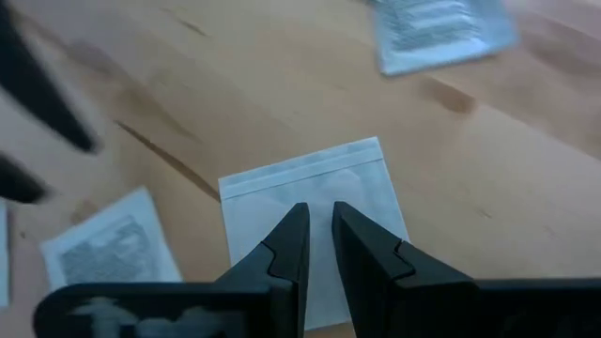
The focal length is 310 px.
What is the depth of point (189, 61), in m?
0.122
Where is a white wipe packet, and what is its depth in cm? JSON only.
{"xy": [435, 33], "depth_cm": 10.8}
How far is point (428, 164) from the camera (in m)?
0.099
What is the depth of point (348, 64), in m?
0.111
